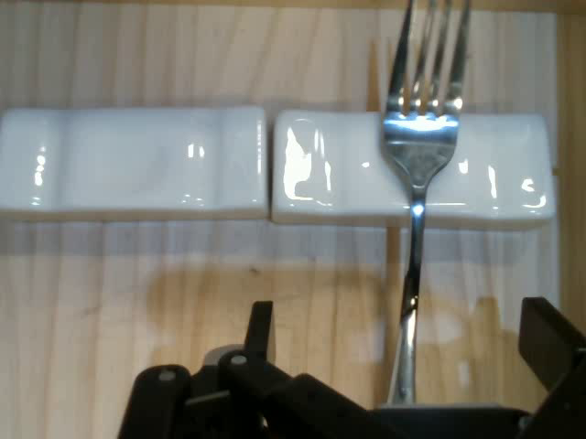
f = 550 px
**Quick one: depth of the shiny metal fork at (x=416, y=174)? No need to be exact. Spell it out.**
Twenty-one centimetres.

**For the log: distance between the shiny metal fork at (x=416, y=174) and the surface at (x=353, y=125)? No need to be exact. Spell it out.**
Three centimetres.

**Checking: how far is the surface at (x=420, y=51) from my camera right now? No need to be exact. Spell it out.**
Twenty centimetres.

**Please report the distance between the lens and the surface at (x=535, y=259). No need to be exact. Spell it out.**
Twenty-three centimetres.

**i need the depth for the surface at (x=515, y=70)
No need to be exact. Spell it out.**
Twenty-three centimetres.

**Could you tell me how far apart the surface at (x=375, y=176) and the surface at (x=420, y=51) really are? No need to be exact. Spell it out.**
Five centimetres.

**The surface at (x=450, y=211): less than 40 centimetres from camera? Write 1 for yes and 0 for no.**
1

